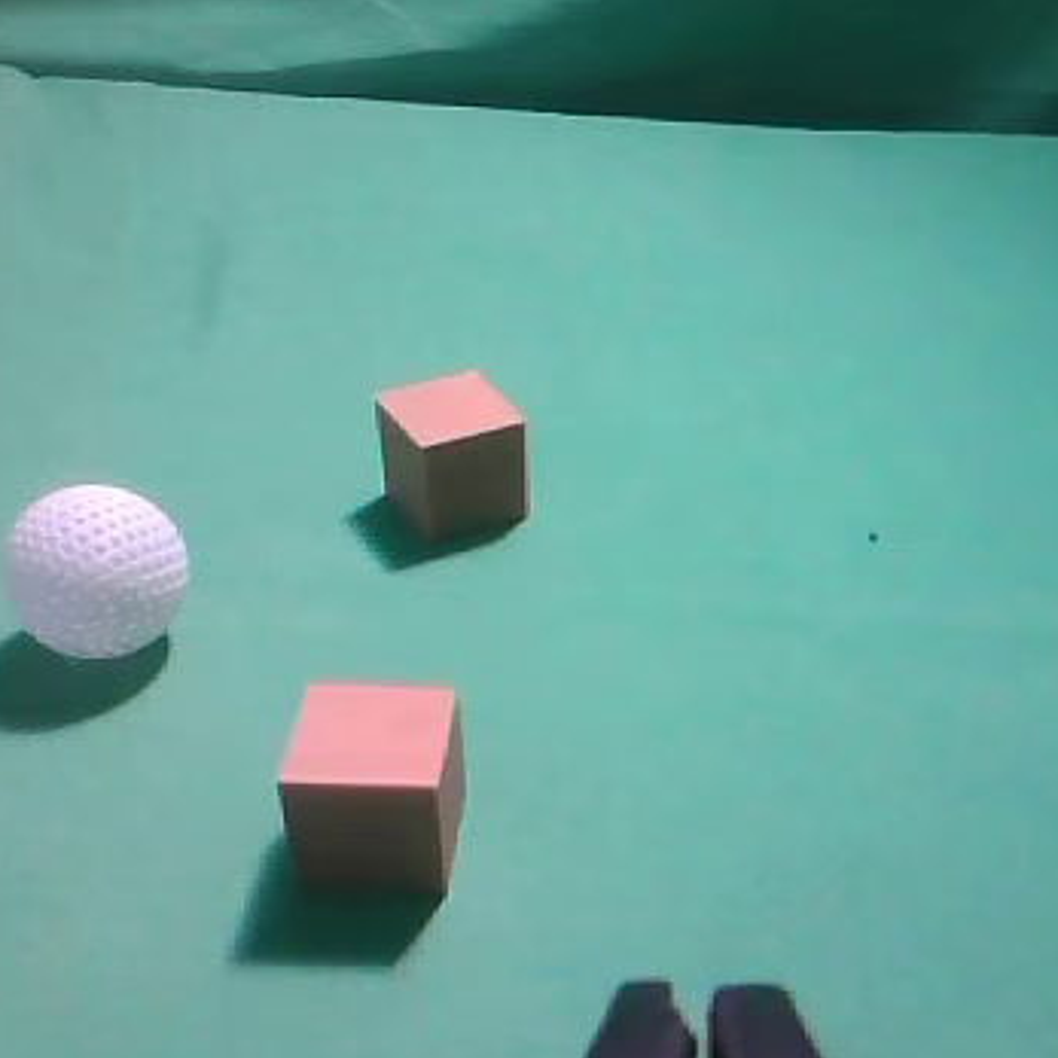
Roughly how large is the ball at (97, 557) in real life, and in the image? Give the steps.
Real size ≈ 3.9 cm
Edge pixels: (97, 486), (97, 657)
Apparent size = 657 − 486 = 171 px
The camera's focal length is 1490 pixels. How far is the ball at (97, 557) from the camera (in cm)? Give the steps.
Depth = focal length × real size ÷ apparent size = 1490 × 3.9 ÷ 171 = 34.0 cm
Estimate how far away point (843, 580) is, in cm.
39.2
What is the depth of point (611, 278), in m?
0.53
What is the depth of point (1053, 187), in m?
0.61
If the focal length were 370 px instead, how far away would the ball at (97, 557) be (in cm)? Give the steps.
Depth = focal length × real size ÷ apparent size = 370 × 3.9 ÷ 171 = 8.4 cm
